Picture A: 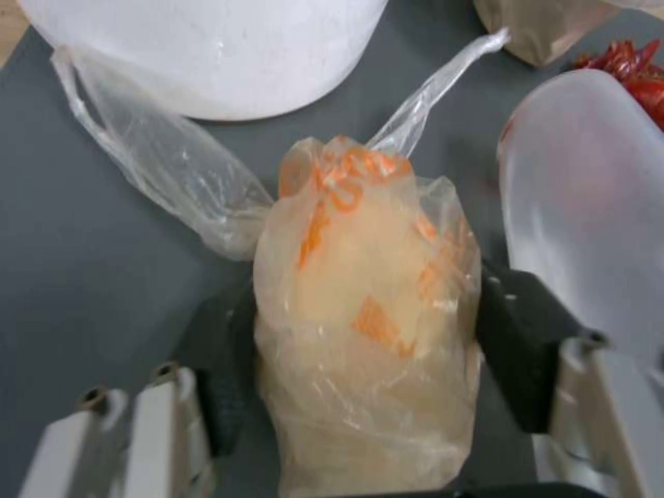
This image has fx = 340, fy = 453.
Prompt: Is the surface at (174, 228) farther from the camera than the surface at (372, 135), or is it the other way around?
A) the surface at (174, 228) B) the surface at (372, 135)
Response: B) the surface at (372, 135)

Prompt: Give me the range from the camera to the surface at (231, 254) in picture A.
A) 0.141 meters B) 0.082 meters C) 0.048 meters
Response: A) 0.141 meters

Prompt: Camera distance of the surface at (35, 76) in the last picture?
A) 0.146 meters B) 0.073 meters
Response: A) 0.146 meters

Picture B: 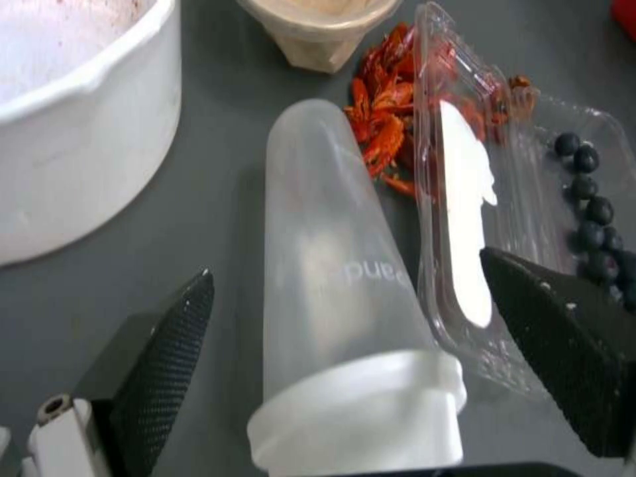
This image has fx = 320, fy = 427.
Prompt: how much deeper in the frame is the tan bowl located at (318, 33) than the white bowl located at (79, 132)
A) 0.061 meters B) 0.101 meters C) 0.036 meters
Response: A) 0.061 meters

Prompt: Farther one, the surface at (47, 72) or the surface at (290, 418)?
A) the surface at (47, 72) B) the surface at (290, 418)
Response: A) the surface at (47, 72)

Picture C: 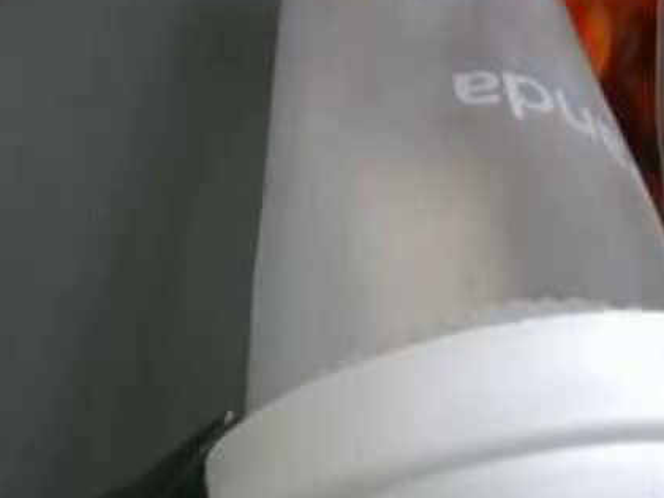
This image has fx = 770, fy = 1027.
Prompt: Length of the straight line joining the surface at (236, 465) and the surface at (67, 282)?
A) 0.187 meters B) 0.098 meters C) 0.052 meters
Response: B) 0.098 meters

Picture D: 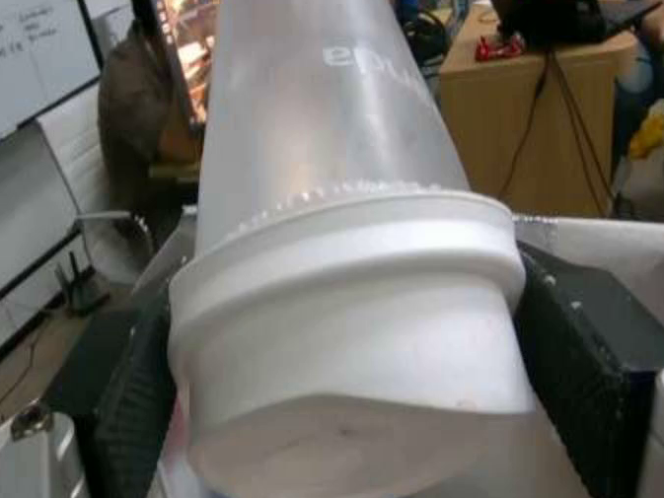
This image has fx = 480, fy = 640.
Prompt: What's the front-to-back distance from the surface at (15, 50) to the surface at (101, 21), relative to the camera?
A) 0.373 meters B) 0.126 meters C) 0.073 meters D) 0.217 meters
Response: A) 0.373 meters

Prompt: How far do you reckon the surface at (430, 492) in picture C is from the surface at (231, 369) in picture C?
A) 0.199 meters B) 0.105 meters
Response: B) 0.105 meters

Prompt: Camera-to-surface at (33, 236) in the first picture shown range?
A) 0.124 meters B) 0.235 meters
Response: A) 0.124 meters

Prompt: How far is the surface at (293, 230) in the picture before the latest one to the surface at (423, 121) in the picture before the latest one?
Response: 0.026 meters

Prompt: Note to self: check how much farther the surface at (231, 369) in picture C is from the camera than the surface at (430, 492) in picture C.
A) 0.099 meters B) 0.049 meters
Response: A) 0.099 meters

